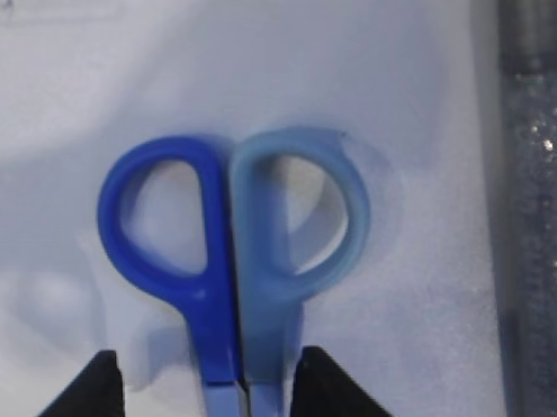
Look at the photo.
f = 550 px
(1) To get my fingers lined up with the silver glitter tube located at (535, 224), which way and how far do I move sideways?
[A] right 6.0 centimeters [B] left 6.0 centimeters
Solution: [A]
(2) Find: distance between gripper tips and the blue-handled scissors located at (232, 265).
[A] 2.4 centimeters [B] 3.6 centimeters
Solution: [A]
